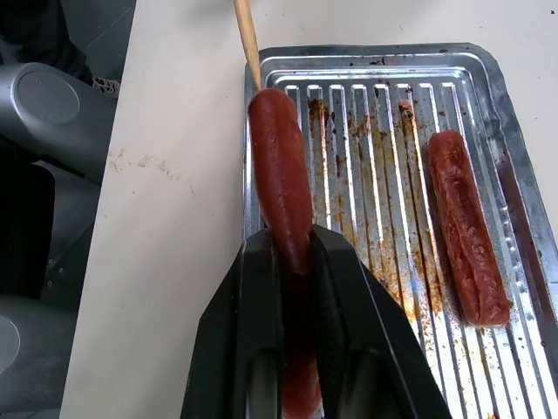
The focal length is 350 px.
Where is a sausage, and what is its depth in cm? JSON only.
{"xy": [485, 305], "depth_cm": 14.7}
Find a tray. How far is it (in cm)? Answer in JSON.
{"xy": [372, 195], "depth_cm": 18.0}
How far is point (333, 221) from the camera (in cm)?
17.5
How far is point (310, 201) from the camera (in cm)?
9.1
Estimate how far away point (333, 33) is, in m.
0.221
